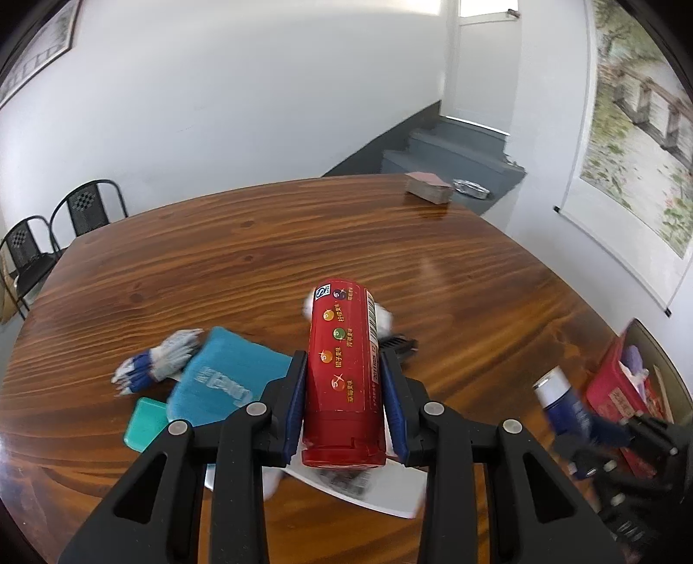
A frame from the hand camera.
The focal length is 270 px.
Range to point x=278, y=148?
156.5 cm.
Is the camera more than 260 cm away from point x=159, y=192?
No.
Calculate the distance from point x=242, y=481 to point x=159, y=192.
193.5 cm.
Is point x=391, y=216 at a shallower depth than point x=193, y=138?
Yes.
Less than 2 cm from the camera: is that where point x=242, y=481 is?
No.
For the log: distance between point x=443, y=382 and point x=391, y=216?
34.4 cm.
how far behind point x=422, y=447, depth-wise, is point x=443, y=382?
15.8 cm.
